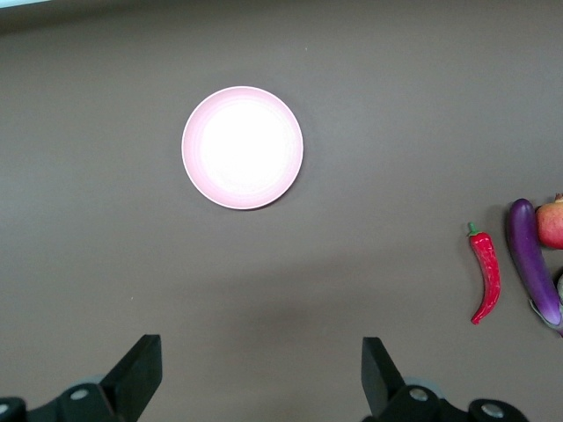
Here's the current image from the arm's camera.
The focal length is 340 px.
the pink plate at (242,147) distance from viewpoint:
565 mm
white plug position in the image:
no white plug visible
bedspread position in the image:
not in frame
